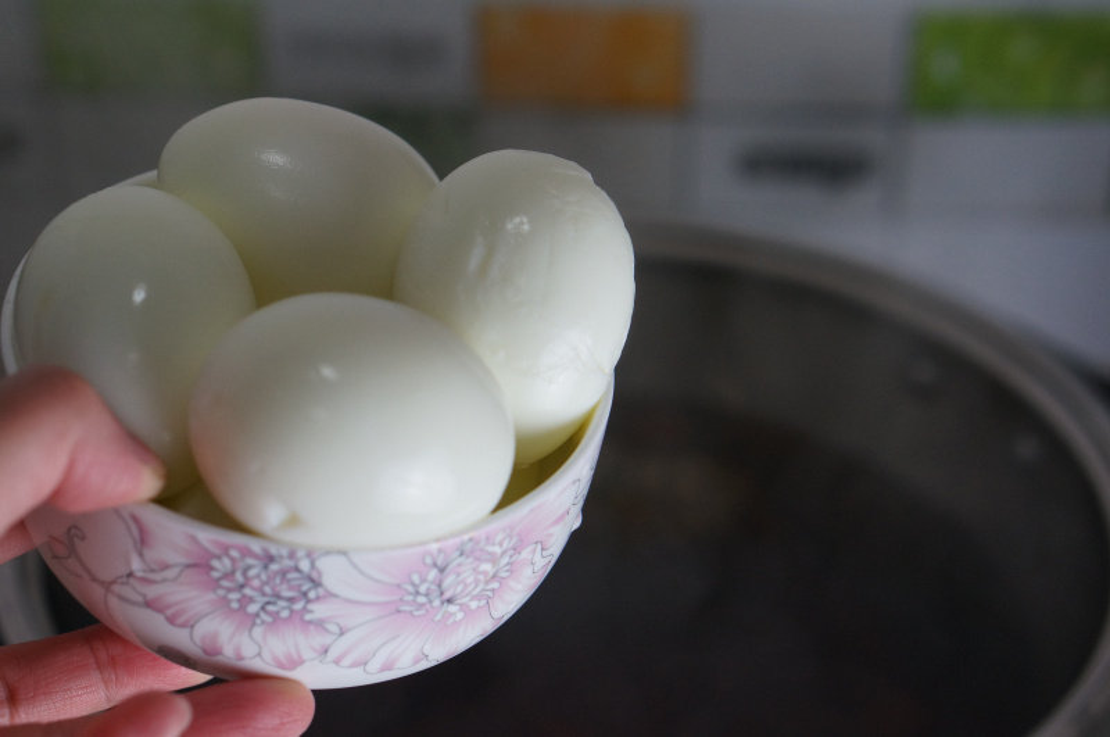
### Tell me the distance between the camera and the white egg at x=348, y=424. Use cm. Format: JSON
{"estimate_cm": 26.9}

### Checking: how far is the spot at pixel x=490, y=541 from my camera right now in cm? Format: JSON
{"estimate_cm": 27.7}

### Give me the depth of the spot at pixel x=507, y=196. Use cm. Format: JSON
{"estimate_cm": 28.8}

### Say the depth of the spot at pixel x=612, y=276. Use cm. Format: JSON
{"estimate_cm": 29.0}

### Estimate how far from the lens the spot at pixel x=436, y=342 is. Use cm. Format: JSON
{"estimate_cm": 27.7}

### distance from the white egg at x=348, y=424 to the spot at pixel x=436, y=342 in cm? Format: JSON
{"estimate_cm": 2.1}

